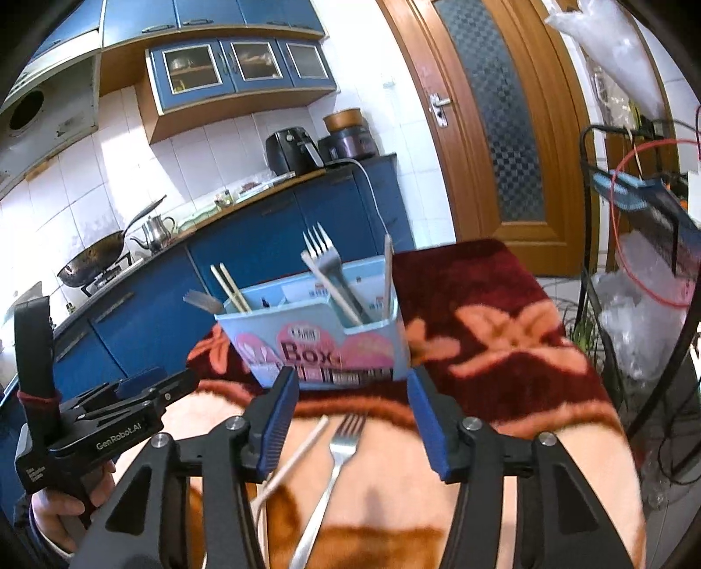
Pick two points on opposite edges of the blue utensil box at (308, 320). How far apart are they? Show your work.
Real size ≈ 12.5 cm
Edges: (298, 275), (325, 388)
Size in the image = √((325 − 298)² + (388 − 275)²) = 116 px
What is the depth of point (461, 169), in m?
1.146
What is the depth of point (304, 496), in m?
0.172
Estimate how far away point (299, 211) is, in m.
0.989
